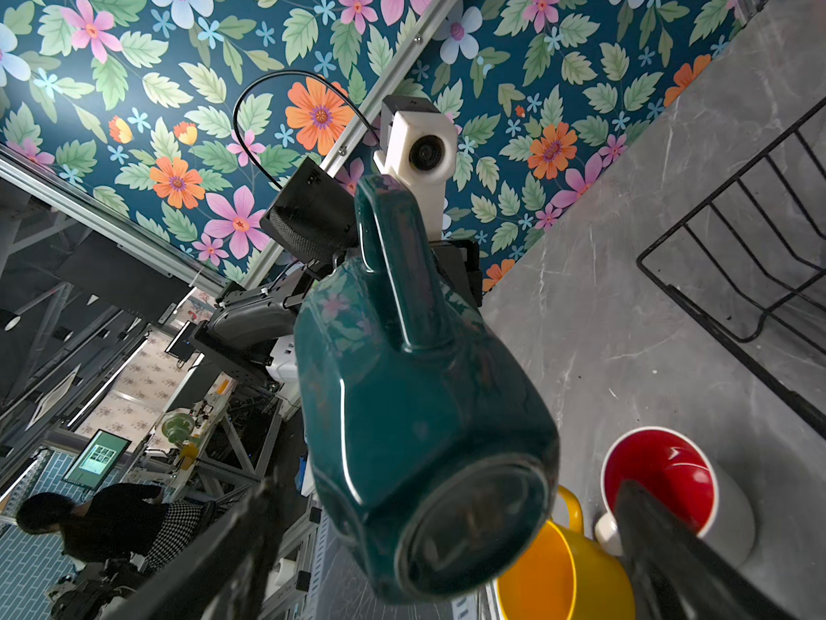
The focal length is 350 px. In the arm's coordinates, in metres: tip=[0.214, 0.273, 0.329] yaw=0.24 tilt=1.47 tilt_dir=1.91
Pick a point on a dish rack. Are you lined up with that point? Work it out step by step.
Dish rack: at (785, 263)
Spot straight below the gripper: (441, 496)
Offset right in the picture ~ 0.191 m
Offset up in the picture ~ 0.253 m
Picture right, in the arm's axes = (cos(yaw), sin(yaw)) = (cos(0.24), sin(0.24)) = (0.971, 0.238)
Picture up, in the arm's axes = (-sin(yaw), cos(yaw)) = (-0.238, 0.971)
Move = offset right * picture right + offset up * picture up = 0.191 * (0.971, 0.238) + 0.253 * (-0.238, 0.971) = (0.125, 0.291) m
Target = tip + move = (0.214, 0.273) + (0.125, 0.291) = (0.339, 0.564) m
Distance to move = sqrt(0.125**2 + 0.291**2) = 0.317 m
Lined up (within 0.02 m)? 0.317 >= 0.02, so no
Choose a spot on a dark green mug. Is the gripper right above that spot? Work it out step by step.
Dark green mug: at (434, 440)
Spot straight below the gripper: (441, 496)
Offset right in the picture ~ 0.013 m, after correcting for the viewing angle (in raw pixels, the point is left of the landing spot)
Offset up in the picture ~ 0.003 m
Picture right, in the arm's axes = (cos(yaw), sin(yaw)) = (cos(0.24), sin(0.24)) = (0.971, 0.238)
Picture up, in the arm's axes = (-sin(yaw), cos(yaw)) = (-0.238, 0.971)
Move = offset right * picture right + offset up * picture up = 0.013 * (0.971, 0.238) + 0.003 * (-0.238, 0.971) = (0.012, 0.006) m
Target = tip + move = (0.214, 0.273) + (0.012, 0.006) = (0.226, 0.279) m
Distance to move = sqrt(0.012**2 + 0.006**2) = 0.013 m
Lined up (within 0.02 m)? 0.013 < 0.02, so yes
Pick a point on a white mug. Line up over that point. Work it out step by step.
White mug: at (654, 457)
Spot straight below the gripper: (441, 496)
Offset right in the picture ~ -0.002 m
Offset up in the picture ~ 0.130 m
Picture right, in the arm's axes = (cos(yaw), sin(yaw)) = (cos(0.24), sin(0.24)) = (0.971, 0.238)
Picture up, in the arm's axes = (-sin(yaw), cos(yaw)) = (-0.238, 0.971)
Move = offset right * picture right + offset up * picture up = -0.002 * (0.971, 0.238) + 0.130 * (-0.238, 0.971) = (-0.033, 0.126) m
Target = tip + move = (0.214, 0.273) + (-0.033, 0.126) = (0.181, 0.399) m
Distance to move = sqrt((-0.033)**2 + 0.126**2) = 0.130 m
Lined up before moving (within 0.02 m)? 0.130 >= 0.02, so no
